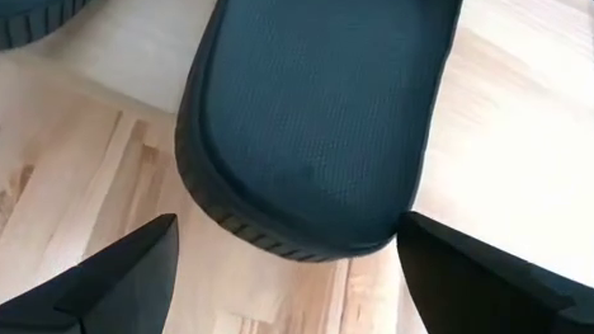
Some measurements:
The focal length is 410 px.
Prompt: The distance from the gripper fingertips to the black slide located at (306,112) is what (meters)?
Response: About 0.032 m

